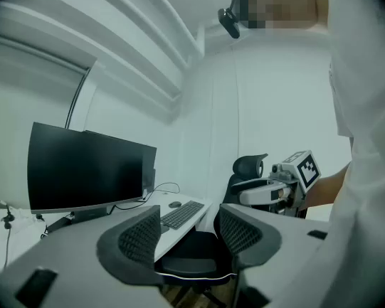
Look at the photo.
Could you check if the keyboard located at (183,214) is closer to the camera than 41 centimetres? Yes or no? no
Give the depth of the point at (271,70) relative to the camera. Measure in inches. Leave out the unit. 39.6
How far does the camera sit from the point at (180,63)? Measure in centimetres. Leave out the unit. 88.7
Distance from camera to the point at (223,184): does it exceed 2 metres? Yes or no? no
